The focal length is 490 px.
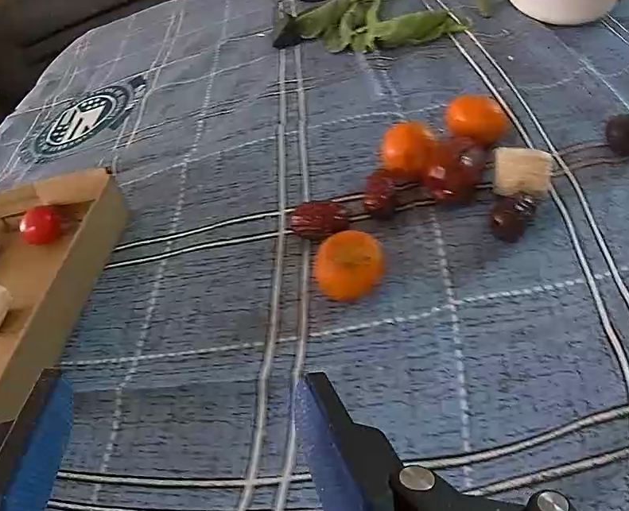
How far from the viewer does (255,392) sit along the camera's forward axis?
20.6cm

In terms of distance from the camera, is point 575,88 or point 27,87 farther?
point 27,87

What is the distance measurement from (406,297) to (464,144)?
0.091m

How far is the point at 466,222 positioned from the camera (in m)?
0.242

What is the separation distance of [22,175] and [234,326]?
0.314 m

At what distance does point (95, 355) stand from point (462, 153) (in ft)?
0.730

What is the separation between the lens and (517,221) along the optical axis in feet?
0.726

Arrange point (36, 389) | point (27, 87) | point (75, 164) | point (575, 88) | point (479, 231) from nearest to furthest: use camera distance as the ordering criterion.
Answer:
point (36, 389) → point (479, 231) → point (575, 88) → point (75, 164) → point (27, 87)

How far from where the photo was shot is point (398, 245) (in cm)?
24.5

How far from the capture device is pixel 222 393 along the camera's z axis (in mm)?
207

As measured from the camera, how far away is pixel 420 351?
0.662 ft

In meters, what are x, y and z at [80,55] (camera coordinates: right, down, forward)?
(-0.325, -0.298, 0.609)

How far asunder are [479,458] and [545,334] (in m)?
0.060

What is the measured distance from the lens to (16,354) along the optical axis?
7.79 inches

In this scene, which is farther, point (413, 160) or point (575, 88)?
point (575, 88)

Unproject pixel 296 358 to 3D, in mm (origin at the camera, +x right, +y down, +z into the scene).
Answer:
(-7, 45, 213)

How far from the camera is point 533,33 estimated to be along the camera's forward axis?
0.347m

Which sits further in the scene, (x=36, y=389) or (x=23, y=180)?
(x=23, y=180)

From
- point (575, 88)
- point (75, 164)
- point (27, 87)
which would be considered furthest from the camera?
point (27, 87)

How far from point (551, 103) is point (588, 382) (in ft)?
0.633

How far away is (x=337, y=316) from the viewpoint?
22.4 cm

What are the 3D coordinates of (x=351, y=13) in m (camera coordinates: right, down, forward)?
(0.045, -0.224, 0.420)

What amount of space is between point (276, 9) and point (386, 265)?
41.3 centimetres
